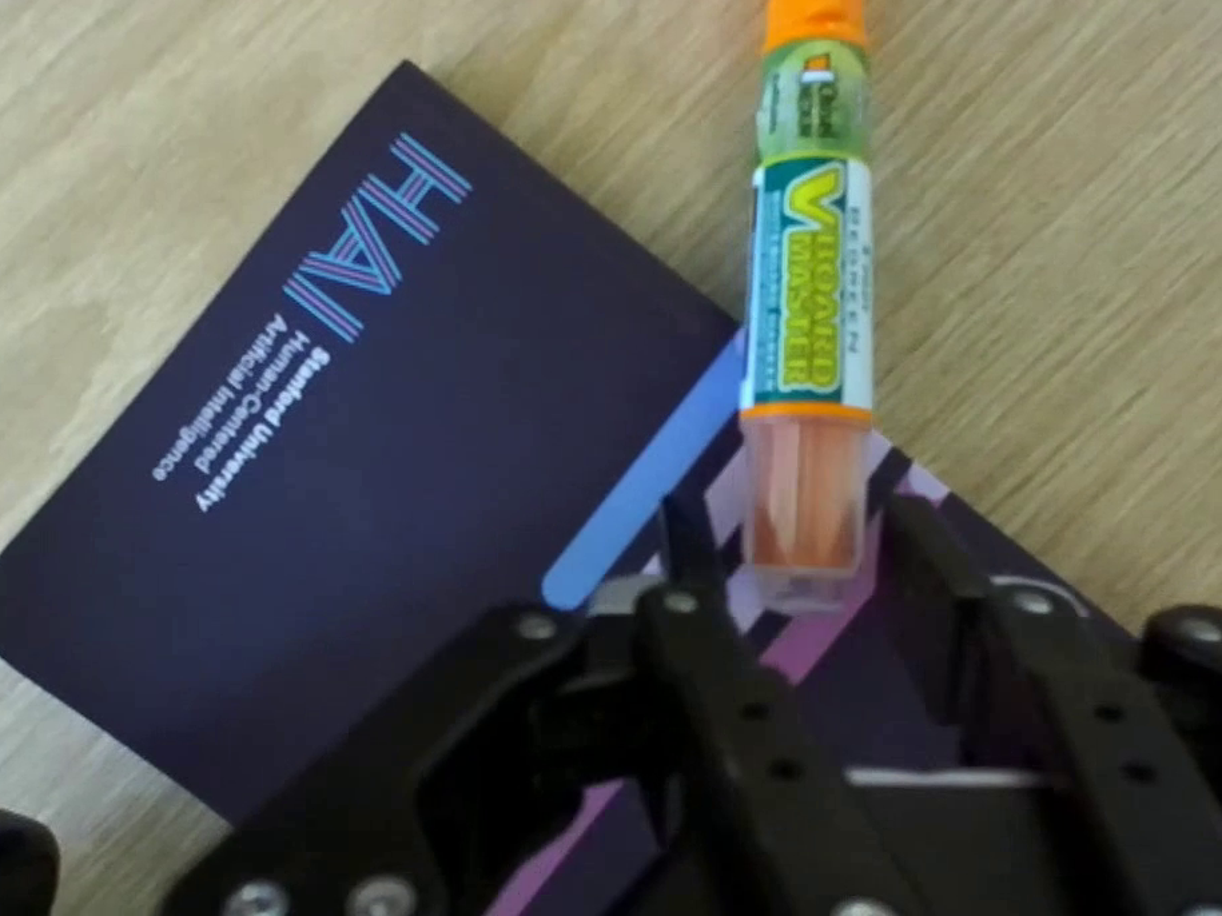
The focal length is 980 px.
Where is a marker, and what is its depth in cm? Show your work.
Position in the image: (807, 393)
Edge pixels: (751, 267), (871, 267)
Apparent span = 871 - 751 = 120 px
Physical span: about 2.0 cm
Depth = focal length * physical span / apparent span = 980 * 2.0 / 120 = 16.3 cm
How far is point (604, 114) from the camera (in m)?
0.19
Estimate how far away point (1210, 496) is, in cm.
19.1
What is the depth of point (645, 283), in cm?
17.7
